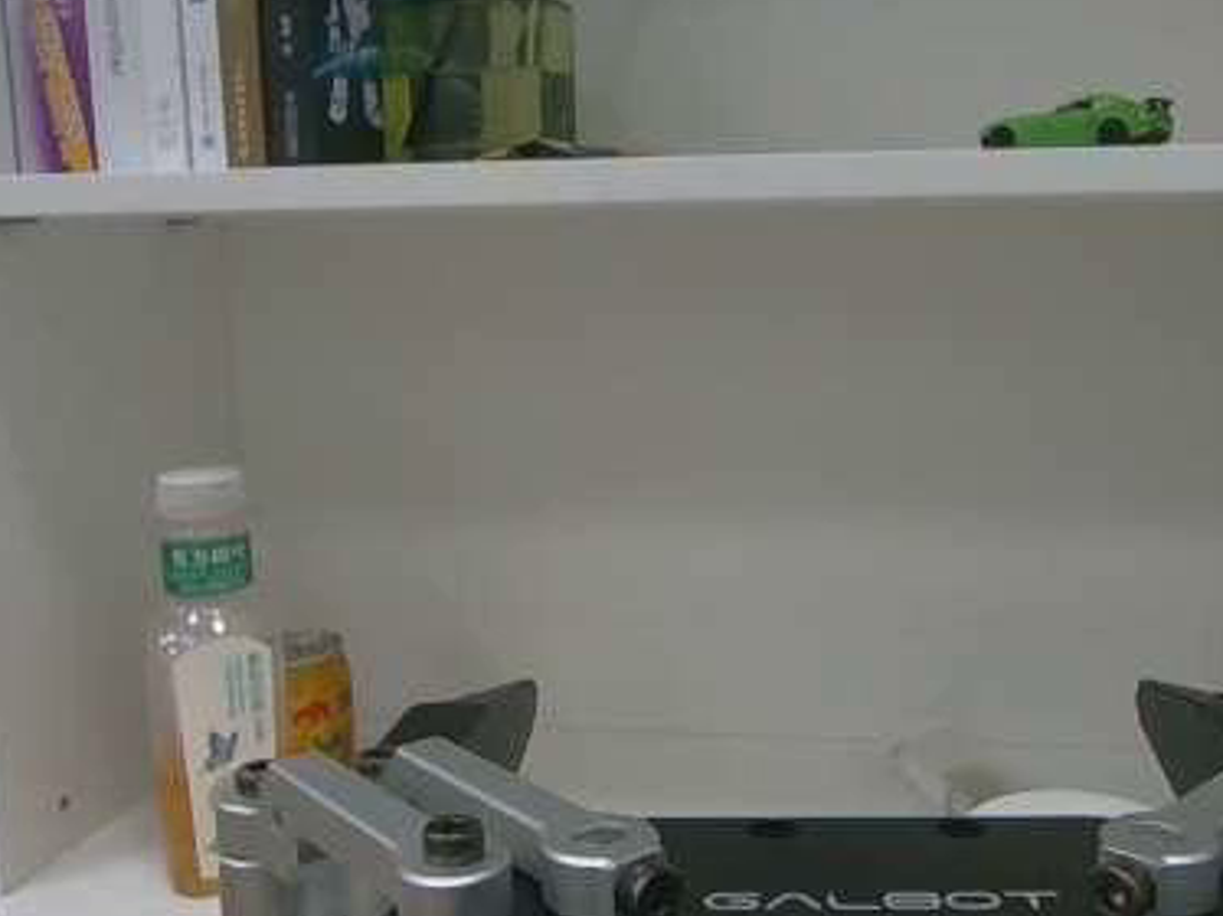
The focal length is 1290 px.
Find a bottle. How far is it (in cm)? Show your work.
Position in the image: (214, 662)
Edge pixels: (148, 682), (276, 682)
Span in the image = 276 - 148 = 128 px
Real span ~ 5.8 cm
Depth = focal length * real span / span in the image = 1290 * 5.8 / 128 = 58.5 cm
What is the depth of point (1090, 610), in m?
0.771
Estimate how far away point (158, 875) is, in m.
0.641
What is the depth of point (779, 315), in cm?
77.2
